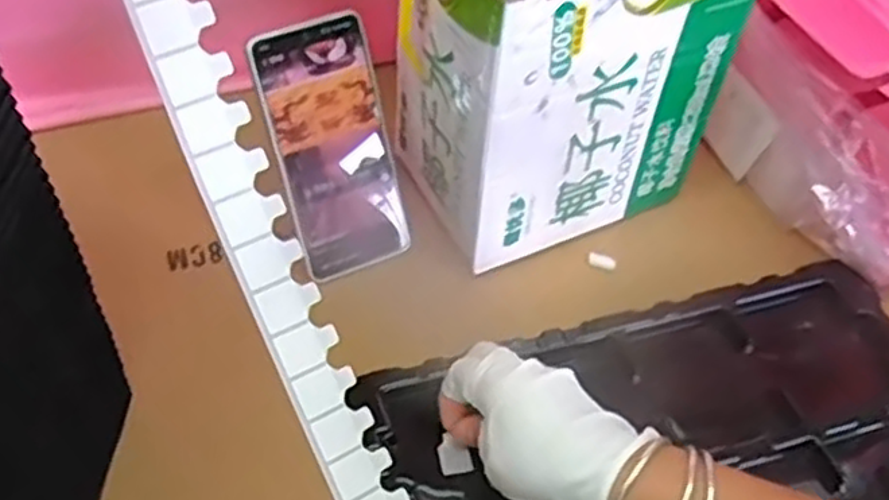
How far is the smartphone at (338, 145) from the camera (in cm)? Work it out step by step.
Opposite edges: (299, 23), (367, 265)
Physical size across the view ~ 16.5 cm
Apparent size = sqrt((367 - 299)**2 + (265 - 23)**2) = 251 px
Focal length ~ 850 px
Distance = focal length * physical size / apparent size = 850 * 16.5 / 251 = 55.9 cm
